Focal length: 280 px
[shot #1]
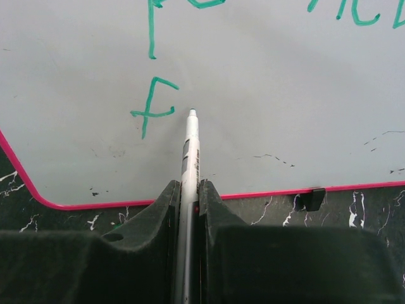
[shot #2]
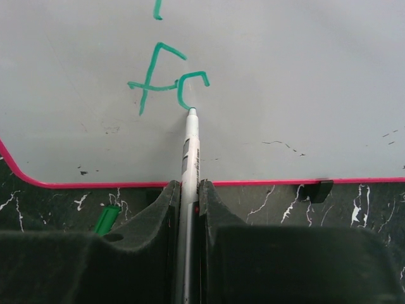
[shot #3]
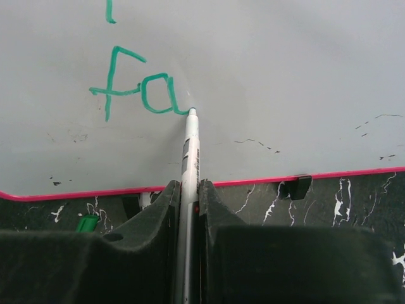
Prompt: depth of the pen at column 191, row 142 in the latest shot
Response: 0.158 m

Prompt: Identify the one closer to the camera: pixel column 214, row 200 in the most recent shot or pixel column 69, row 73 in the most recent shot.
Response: Pixel column 214, row 200 in the most recent shot

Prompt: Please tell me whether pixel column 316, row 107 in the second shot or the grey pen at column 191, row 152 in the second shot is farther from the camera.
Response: Pixel column 316, row 107 in the second shot

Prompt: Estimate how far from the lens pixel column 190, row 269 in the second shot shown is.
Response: 0.096 m

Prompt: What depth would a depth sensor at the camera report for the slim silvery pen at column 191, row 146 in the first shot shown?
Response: 0.157 m

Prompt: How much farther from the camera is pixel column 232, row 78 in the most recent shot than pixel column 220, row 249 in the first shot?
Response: 0.136 m

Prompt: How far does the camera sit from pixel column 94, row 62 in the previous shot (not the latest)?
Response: 0.156 m

